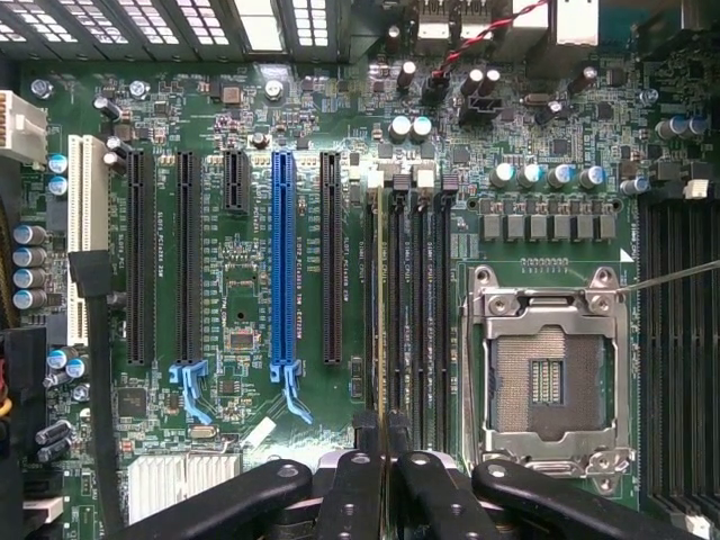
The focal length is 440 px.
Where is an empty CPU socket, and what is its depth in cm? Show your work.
Location: (550, 371)
Edge pixels: (482, 382), (628, 376)
Size in pixels = √((628 − 482)² + (382 − 376)²) = 146 px
True size ≈ 6.8 cm
Depth = focal length × true size / size in pixels = 440 × 6.8 / 146 = 20.5 cm
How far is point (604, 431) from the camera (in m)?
0.19
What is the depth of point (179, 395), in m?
0.19
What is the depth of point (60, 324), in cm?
18.7
